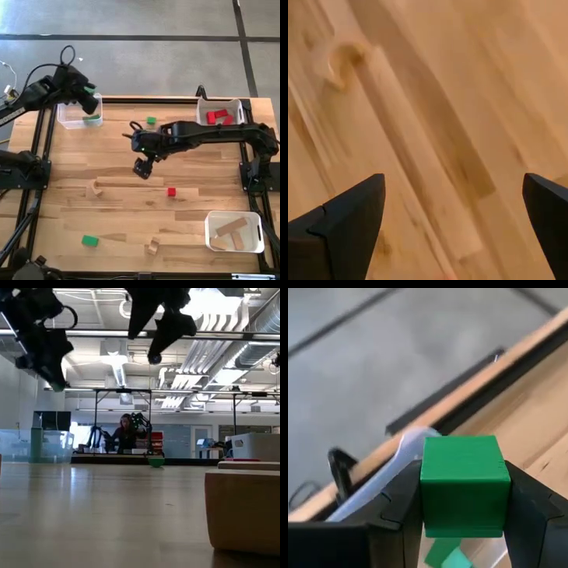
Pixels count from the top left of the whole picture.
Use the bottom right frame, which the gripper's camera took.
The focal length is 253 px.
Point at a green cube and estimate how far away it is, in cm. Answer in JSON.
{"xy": [464, 482], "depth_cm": 8.4}
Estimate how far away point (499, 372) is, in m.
0.348
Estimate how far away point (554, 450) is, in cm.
31.5
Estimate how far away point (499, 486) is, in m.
0.085
